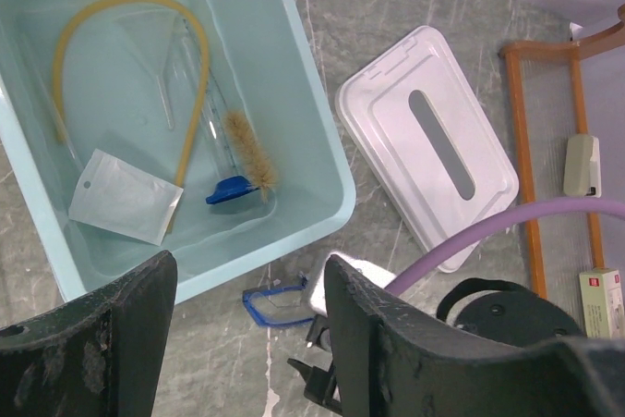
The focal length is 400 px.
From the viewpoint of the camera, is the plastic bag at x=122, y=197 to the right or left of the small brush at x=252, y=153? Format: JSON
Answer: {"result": "left"}
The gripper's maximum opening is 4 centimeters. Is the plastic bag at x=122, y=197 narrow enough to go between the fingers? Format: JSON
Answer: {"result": false}
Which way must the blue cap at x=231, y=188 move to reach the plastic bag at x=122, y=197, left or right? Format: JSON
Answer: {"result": "left"}
